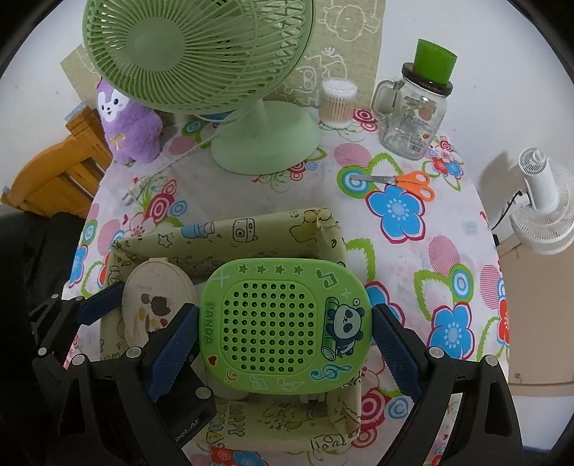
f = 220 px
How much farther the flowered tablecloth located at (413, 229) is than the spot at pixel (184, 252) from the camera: 7.5 centimeters.
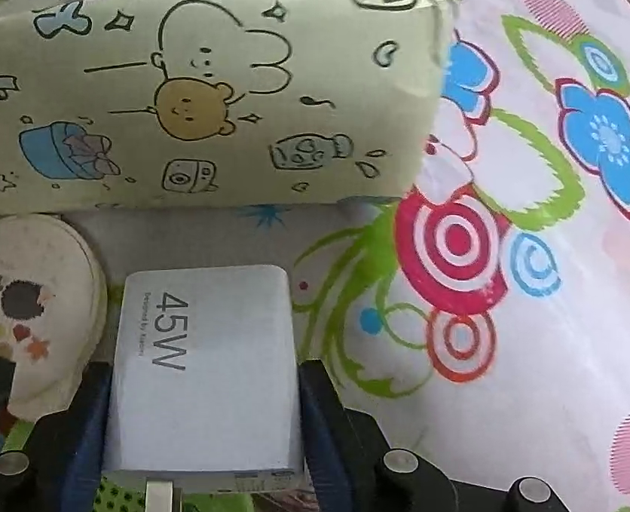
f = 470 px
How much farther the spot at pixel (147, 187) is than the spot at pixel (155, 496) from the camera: 5.4 centimeters.
